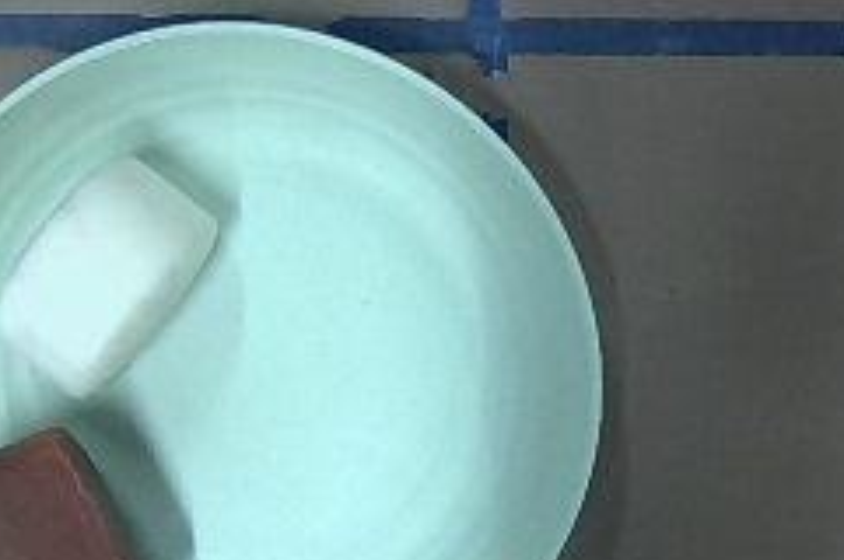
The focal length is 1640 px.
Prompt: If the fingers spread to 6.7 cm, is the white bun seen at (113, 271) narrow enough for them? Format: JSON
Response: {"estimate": true}

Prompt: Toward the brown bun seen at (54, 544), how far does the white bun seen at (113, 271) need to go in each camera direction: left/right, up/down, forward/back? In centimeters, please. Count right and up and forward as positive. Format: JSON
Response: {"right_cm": -1.7, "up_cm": -7.6, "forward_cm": 0.2}

